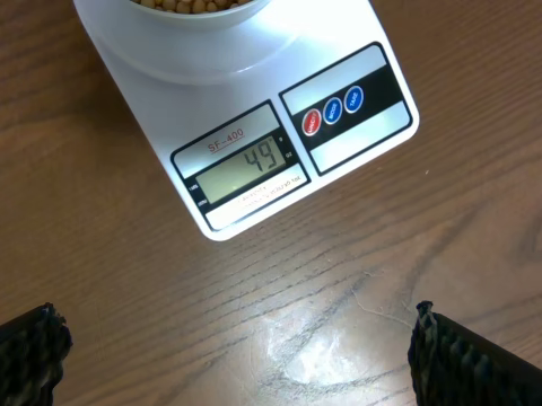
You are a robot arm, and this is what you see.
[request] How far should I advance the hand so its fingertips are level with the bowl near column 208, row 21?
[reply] About 4.8in
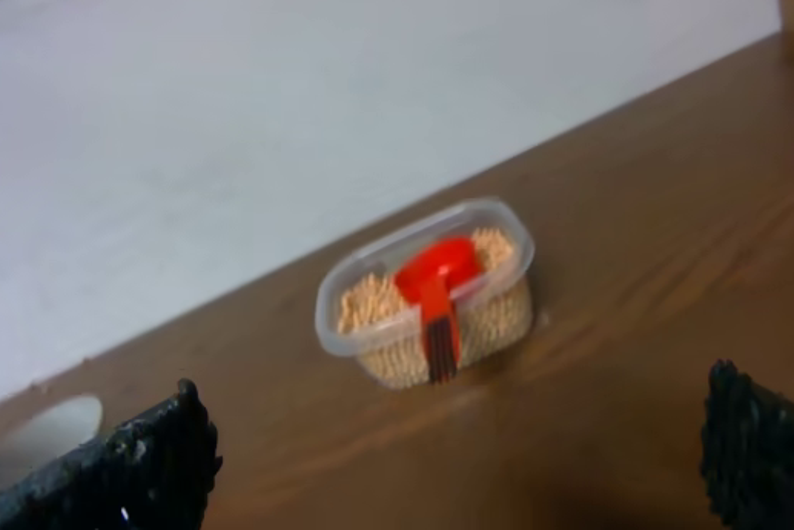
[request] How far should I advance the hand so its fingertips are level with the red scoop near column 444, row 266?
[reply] About 9.5in
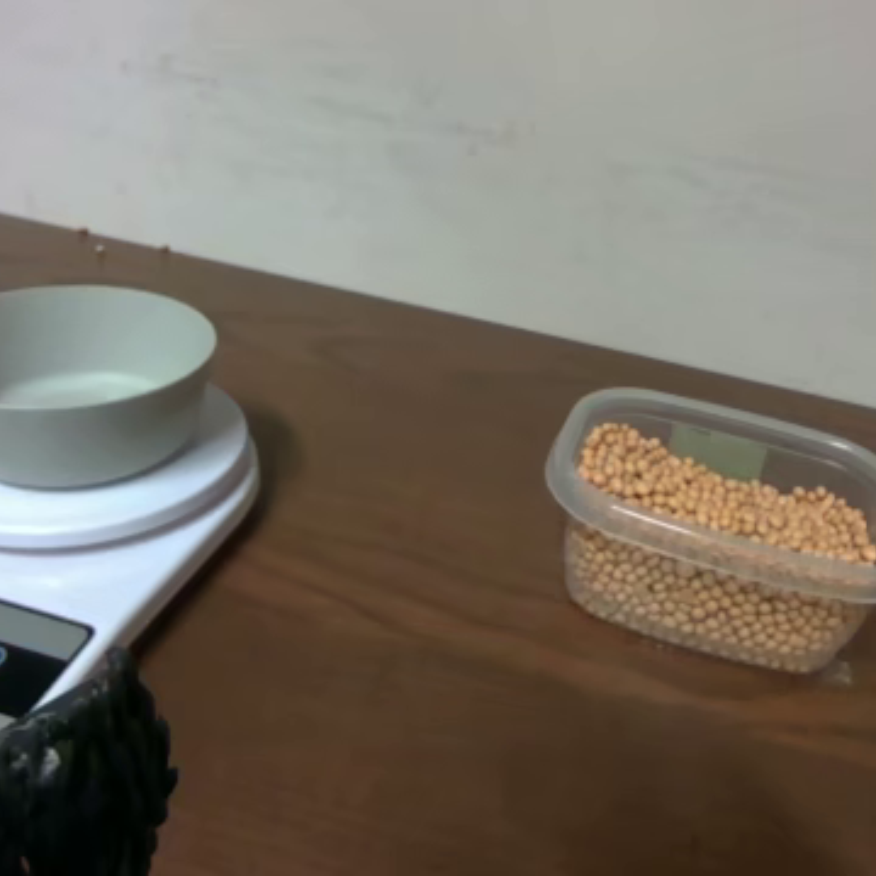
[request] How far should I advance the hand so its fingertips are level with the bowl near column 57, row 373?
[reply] About 11.1in
